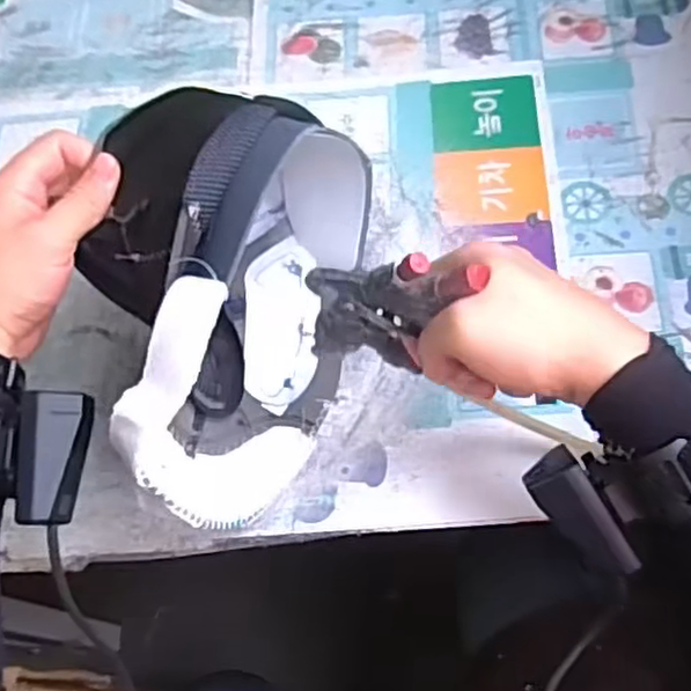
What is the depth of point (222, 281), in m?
0.39
